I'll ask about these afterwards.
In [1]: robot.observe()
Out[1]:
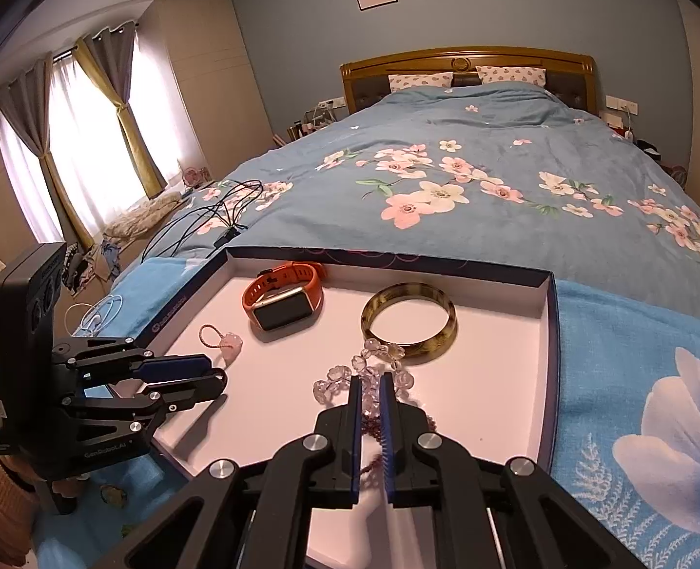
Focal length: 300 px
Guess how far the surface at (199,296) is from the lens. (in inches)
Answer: 10.8 inches
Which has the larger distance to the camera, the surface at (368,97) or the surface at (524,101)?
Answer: The surface at (368,97)
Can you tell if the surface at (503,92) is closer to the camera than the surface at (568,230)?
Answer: No
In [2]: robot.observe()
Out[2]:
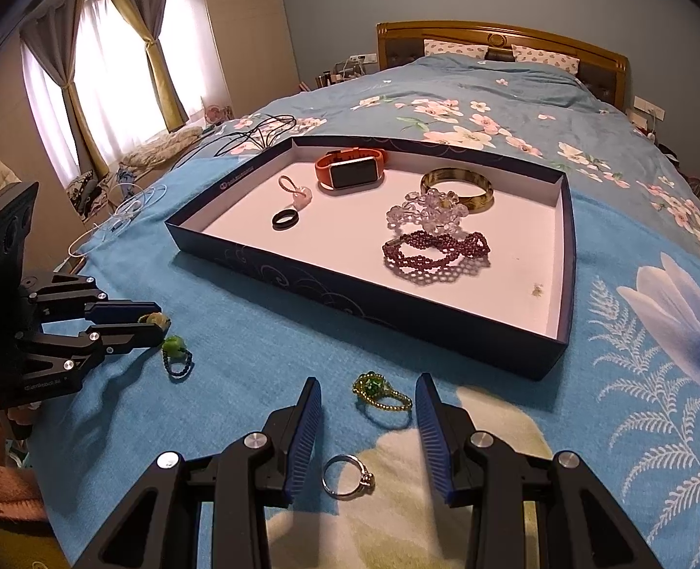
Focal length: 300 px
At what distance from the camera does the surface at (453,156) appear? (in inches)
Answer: 9.6 inches
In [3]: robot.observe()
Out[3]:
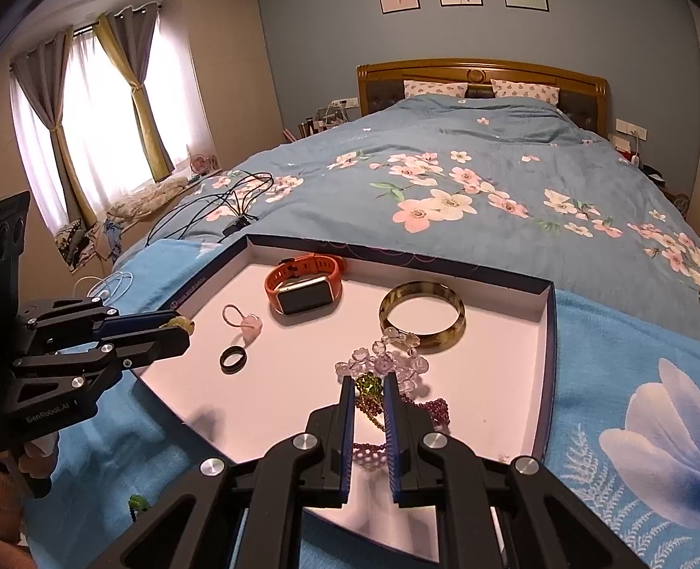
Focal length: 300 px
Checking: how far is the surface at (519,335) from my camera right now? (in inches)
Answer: 7.2 inches
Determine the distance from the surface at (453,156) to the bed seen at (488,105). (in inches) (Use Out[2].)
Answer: 27.8 inches
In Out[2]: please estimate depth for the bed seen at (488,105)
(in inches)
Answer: 28.1 inches
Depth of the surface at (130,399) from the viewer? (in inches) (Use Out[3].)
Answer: 7.6 inches
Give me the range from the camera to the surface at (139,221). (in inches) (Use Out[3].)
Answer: 67.5 inches
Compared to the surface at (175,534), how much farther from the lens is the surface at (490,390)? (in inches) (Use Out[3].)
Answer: 4.5 inches
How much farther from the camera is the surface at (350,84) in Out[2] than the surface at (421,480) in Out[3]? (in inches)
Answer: 45.9 inches
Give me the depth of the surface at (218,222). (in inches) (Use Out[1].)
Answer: 30.4 inches
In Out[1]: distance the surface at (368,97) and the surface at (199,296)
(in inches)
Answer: 85.6 inches
